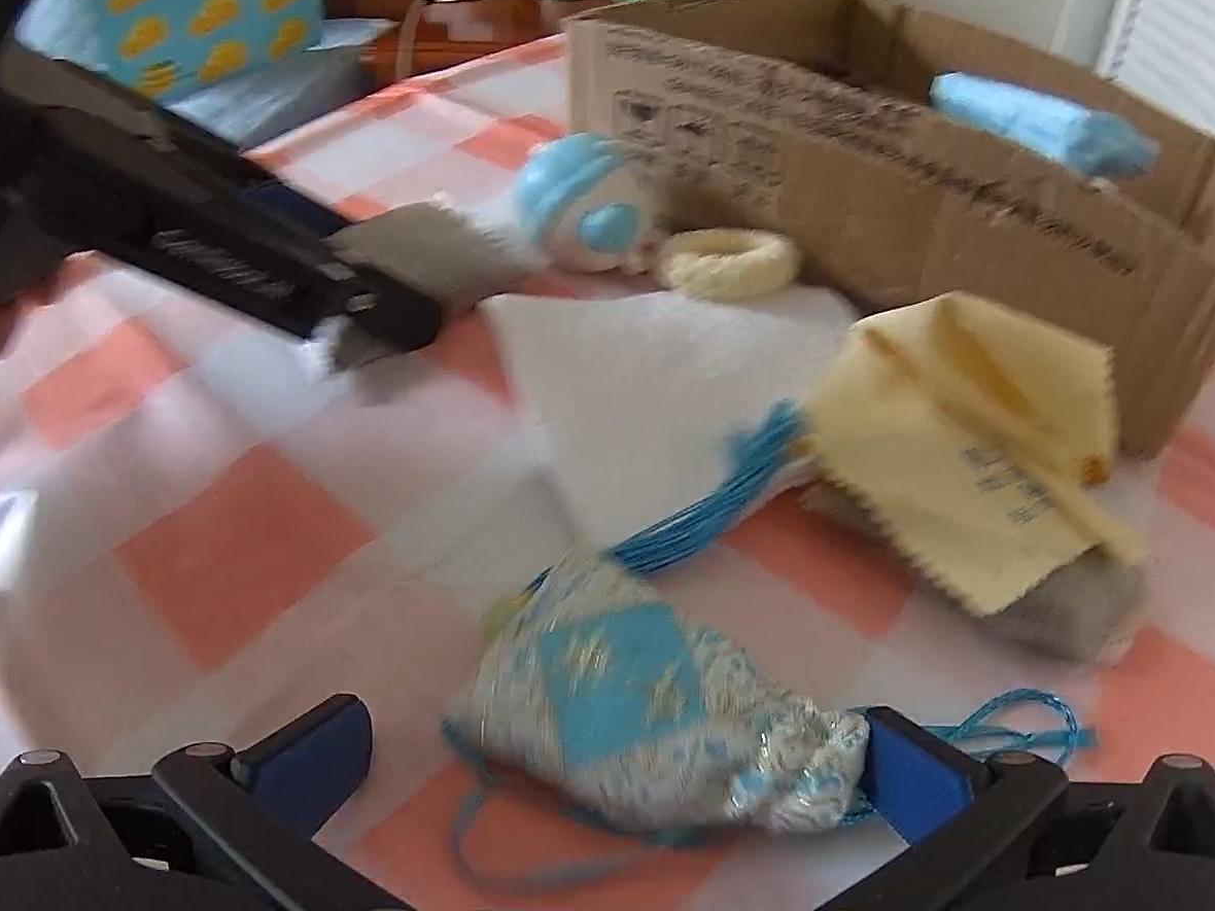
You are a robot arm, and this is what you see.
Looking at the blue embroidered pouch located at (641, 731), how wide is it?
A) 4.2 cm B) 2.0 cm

A

